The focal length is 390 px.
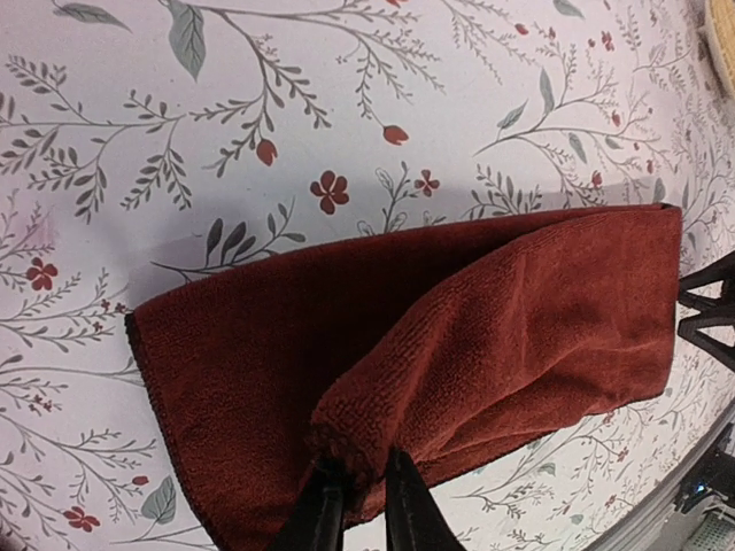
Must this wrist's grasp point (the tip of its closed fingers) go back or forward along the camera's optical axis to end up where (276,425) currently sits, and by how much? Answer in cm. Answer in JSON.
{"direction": "forward", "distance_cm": 6.3}

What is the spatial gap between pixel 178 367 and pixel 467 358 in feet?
0.366

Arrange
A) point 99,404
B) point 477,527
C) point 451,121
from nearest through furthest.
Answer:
point 99,404 → point 451,121 → point 477,527

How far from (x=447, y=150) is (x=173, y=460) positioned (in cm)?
18.6

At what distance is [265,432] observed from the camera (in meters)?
0.155

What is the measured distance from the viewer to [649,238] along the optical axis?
22.1 cm

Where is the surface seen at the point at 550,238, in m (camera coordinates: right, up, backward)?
(0.092, 0.016, -0.177)

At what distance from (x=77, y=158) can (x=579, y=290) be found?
0.255 metres

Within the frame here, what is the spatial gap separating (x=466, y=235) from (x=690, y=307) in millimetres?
257

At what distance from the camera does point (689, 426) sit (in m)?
0.347

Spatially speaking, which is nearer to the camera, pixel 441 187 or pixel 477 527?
pixel 441 187

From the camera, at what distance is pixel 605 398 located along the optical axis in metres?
0.228

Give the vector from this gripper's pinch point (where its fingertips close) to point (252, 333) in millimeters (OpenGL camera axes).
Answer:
(-44, 27, -53)

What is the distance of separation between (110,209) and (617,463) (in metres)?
0.419

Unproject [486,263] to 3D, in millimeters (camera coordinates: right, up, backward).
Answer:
(51, 3, -158)

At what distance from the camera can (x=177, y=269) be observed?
5.61 inches

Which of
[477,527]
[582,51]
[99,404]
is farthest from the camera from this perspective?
[477,527]

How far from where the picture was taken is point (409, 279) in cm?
16.5

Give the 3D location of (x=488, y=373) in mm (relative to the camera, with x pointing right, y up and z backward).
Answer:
(52, -43, -153)

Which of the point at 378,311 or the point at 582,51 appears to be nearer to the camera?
the point at 378,311

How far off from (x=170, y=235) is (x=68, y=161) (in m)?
0.055

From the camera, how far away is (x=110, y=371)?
13.7 cm

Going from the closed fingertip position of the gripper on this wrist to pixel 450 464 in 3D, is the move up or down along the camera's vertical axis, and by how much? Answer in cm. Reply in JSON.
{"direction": "down", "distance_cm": 5.4}

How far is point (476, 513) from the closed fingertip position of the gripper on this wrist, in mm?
184

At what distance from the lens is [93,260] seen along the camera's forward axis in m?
0.130

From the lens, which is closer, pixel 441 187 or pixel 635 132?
pixel 441 187

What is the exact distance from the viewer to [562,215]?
196 millimetres
